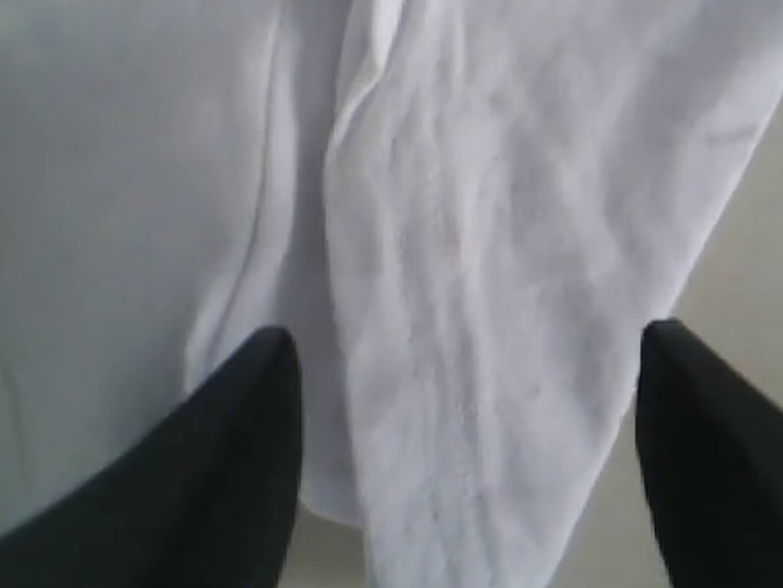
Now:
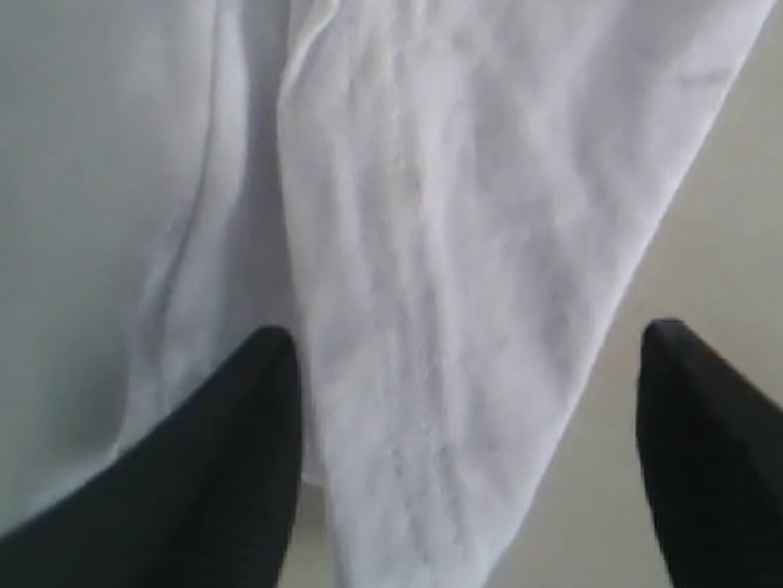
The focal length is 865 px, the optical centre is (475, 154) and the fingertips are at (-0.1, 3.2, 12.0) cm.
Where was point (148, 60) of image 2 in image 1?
[207, 122]
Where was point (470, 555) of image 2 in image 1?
out of view
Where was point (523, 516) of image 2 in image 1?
[557, 563]
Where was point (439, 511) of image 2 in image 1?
[474, 556]
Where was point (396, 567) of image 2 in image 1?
out of view
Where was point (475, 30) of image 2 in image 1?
[511, 91]
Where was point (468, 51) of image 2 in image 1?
[504, 111]
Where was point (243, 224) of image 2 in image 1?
[292, 273]
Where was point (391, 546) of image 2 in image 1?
out of view
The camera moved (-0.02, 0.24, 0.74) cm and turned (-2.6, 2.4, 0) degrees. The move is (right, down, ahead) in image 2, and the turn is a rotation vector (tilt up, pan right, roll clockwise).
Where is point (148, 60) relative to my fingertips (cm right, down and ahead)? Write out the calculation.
Match in image 1: (207, 122)
Lens distortion: small, but the parallax is too slight for a reliable depth
Depth by eye ≈ 12.3 cm
Right of the camera = (x − centre x) × depth / focal length = (148 − 475) × 12.3 / 865 = -4.6 cm
Down from the camera = (y − centre y) × depth / focal length = (60 − 154) × 12.3 / 865 = -1.3 cm
Offset = (right, down, depth) − fingertips = (-4.6, -1.3, 12.3) − (-0.1, 3.2, 12.0) = (-4.5, -4.5, 0.3) cm
Is that point where the fingertips would close? no
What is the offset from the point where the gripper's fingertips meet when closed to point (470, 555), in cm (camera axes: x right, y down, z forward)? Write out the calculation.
Match in image 1: out of view, so can't triangulate
Depth by eye ≈ 15.3 cm
Right of the camera = (x − centre x) × depth / focal length = (470 − 475) × 15.3 / 865 = -0.1 cm
Down from the camera = (y − centre y) × depth / focal length = (555 − 154) × 15.3 / 865 = 7.1 cm
Offset = (right, down, depth) − fingertips = (-0.1, 7.1, 15.3) − (-0.1, 3.2, 12.0) = (0.0, 3.9, 3.3) cm
Is that point where the fingertips would close? no
